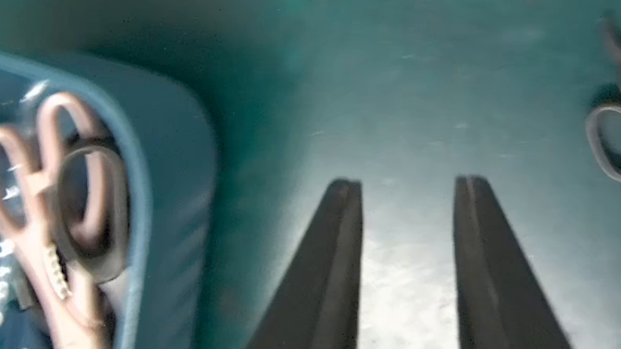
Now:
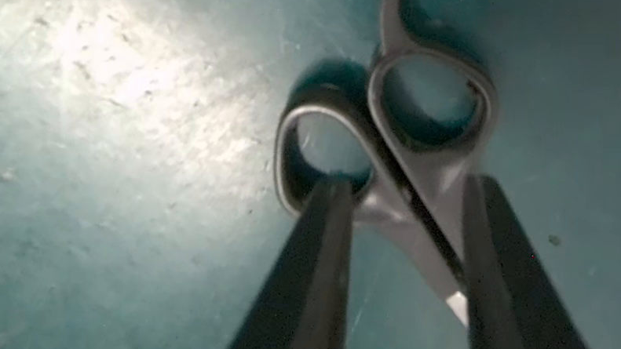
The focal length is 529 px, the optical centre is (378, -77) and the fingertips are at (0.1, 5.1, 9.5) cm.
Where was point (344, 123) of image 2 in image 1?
[617, 111]
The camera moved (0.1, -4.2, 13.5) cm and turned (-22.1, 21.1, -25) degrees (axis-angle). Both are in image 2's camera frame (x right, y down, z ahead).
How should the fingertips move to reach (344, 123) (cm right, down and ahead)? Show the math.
Same point in image 1: (617, 111)
Lens distortion: small
Without the rotation = (617, 111) rotated by (22.1, -21.1, 25) degrees = (357, -70)
Shift in y = -70 - 123 = -193 px
Pixels from centre = -70 - (-77) = 7 px
Depth = (focal length × move down - pixels from centre × move ahead) / shift = (529 × (-4.2) - 7 × 13.5) / (-193) = (-2221.8 - 94.5) / (-193) = -2316.3 / (-193) = 12.0 cm
Right of the camera ≈ -0.8 cm
Down from the camera ≈ 4.2 cm
From the fingertips = (right, down, depth) - fingertips = (-0.8, 4.2, 12.0) - (0.1, 5.1, 9.5) = (-0.9, -0.9, 2.5) cm
Would the fingertips close on that exact spot? no
